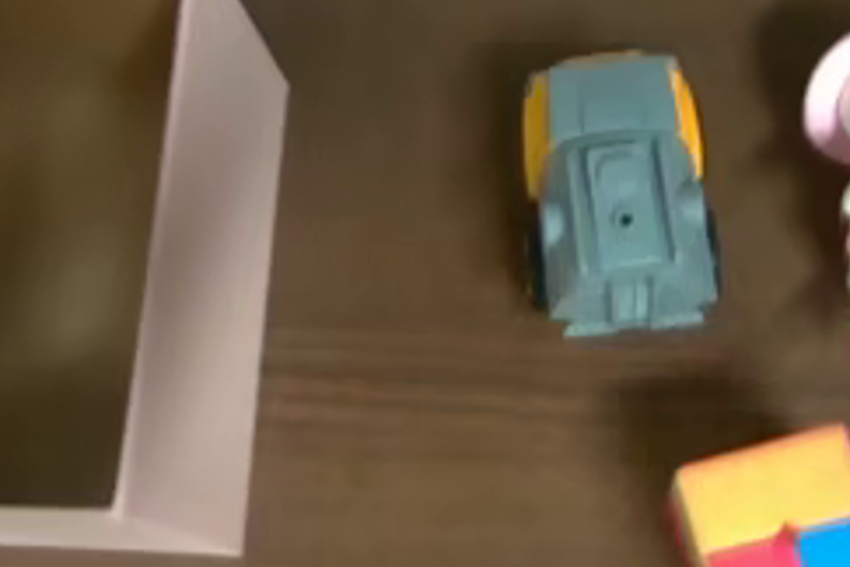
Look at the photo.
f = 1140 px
If you measured the car with a tape, what would you get along its longest side?
A. 16 centimetres B. 9 centimetres C. 55 centimetres D. 30 centimetres
B.
Estimate the car's real width, not how big it looks in the image.
A. 7 centimetres B. 5 centimetres
B.
